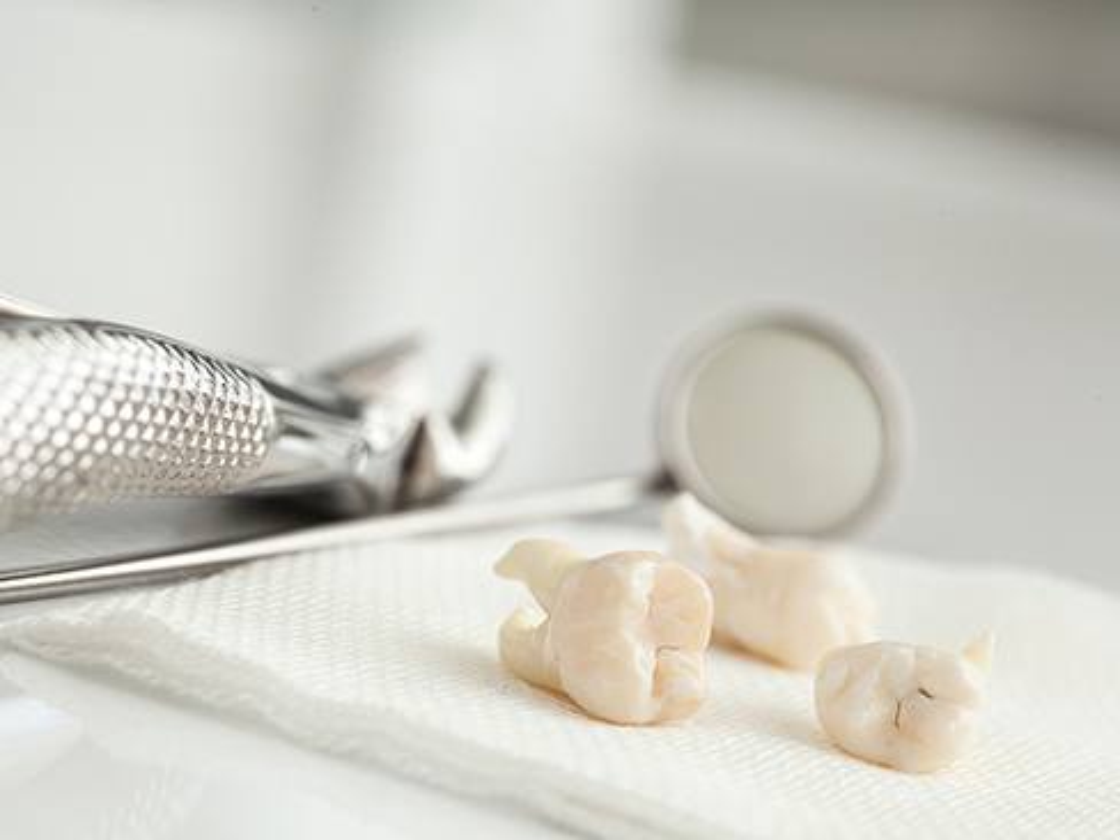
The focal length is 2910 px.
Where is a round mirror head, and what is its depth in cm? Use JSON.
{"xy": [781, 425], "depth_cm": 27.0}
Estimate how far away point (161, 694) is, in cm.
20.4
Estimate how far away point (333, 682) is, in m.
0.20
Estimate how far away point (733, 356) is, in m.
0.27
